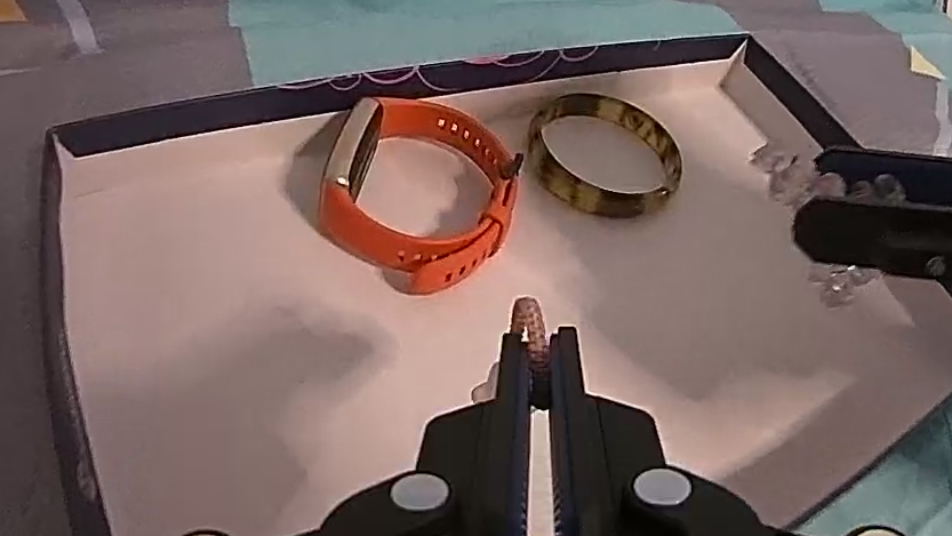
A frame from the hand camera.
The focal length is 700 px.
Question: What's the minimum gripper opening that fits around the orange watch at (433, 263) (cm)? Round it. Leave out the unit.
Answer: 6

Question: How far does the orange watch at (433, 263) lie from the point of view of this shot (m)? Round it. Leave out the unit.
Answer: 0.20

